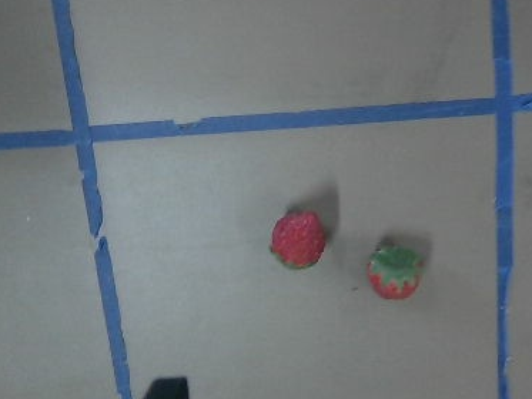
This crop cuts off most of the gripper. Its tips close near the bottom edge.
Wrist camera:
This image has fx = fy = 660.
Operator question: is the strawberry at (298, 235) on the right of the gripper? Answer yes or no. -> No.
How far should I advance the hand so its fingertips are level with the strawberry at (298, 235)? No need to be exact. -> Approx. 0.21 m.
